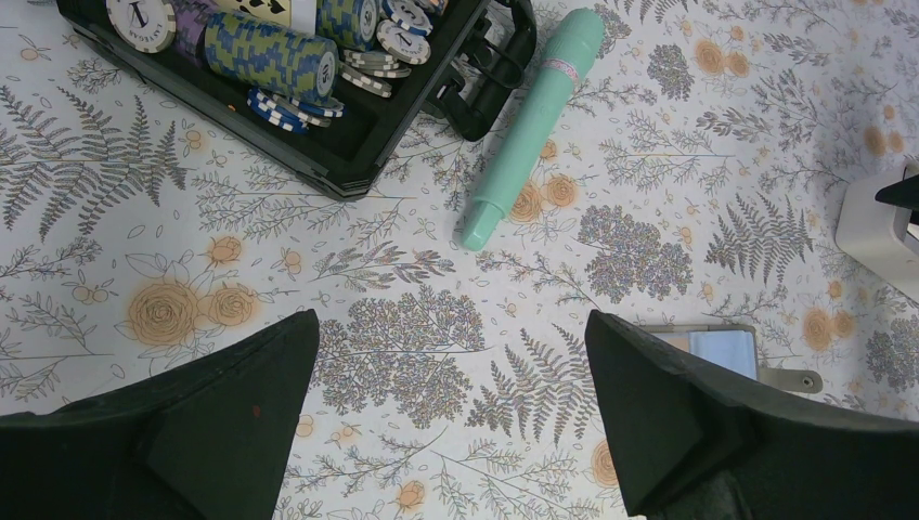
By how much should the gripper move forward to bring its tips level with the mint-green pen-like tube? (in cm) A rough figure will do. approximately 31 cm
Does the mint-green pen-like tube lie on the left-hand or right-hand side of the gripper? right
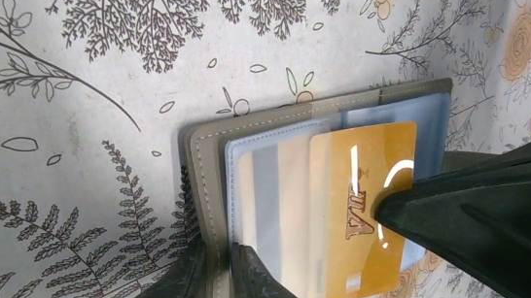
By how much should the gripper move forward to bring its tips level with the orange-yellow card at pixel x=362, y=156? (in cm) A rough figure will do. approximately 5 cm
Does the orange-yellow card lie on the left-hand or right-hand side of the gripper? right
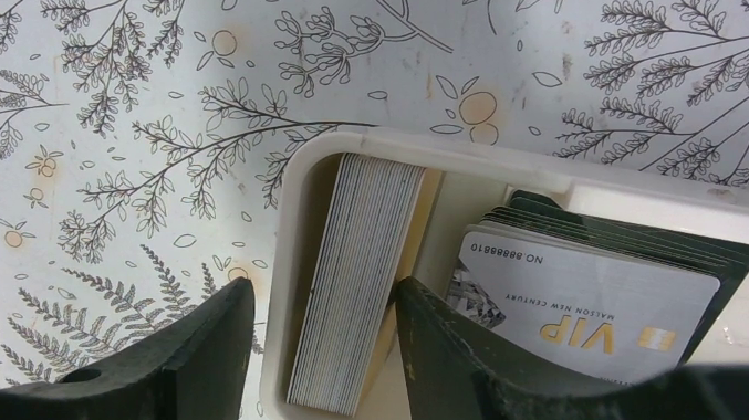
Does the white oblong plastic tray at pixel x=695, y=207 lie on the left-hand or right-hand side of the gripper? right
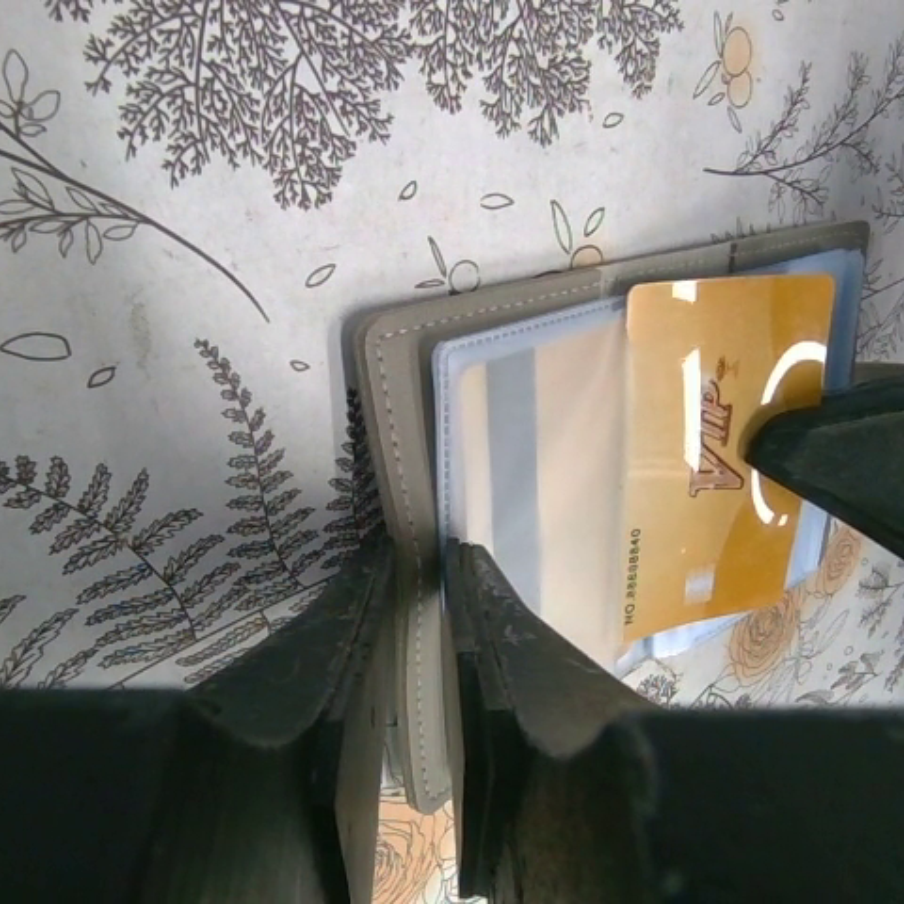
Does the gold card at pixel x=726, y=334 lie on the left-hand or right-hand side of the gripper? right
